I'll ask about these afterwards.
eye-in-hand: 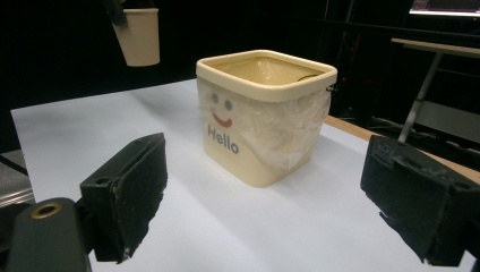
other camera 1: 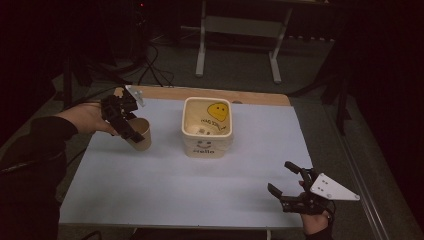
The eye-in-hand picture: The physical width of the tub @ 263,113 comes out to 0.179 metres.
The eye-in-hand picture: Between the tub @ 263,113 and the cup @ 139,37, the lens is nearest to the tub.
